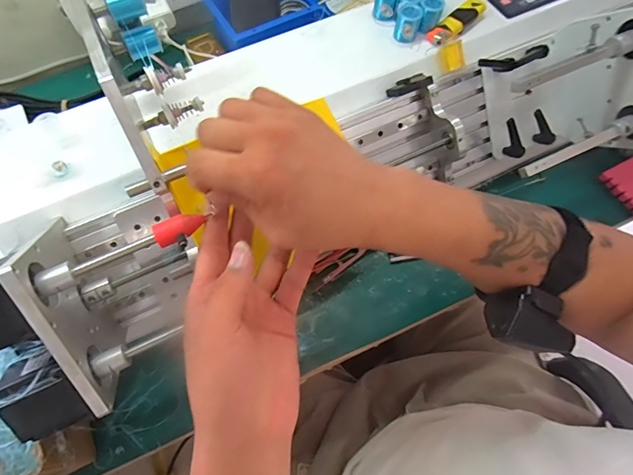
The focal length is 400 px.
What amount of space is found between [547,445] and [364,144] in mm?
311

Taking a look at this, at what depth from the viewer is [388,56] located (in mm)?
457

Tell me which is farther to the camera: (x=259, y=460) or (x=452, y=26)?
(x=452, y=26)

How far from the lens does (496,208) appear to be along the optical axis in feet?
1.02

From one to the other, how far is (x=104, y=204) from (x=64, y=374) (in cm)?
17.1

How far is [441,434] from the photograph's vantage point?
419 mm

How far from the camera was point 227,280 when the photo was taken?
26.8 centimetres

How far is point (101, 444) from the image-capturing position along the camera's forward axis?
0.39 m

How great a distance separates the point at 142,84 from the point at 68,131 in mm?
139

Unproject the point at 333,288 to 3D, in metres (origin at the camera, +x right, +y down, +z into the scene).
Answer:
(0.019, 0.061, 0.472)

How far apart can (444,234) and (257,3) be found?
18.97 inches

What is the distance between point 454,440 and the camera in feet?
1.29

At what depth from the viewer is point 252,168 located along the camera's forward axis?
252 millimetres

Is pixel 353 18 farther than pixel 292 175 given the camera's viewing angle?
Yes

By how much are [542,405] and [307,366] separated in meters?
0.33

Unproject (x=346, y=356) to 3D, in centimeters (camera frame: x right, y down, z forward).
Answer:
(3.2, 13.3, 44.5)

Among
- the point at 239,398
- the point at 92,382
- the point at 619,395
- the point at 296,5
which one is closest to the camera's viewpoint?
the point at 239,398

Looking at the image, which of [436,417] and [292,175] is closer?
[292,175]

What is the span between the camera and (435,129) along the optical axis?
44.2cm

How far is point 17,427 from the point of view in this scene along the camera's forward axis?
283 mm

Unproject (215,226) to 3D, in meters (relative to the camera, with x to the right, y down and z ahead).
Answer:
(-0.081, -0.009, 0.307)

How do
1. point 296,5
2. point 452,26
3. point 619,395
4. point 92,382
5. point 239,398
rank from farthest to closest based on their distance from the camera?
point 296,5 → point 619,395 → point 452,26 → point 92,382 → point 239,398

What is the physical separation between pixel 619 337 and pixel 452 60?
311mm
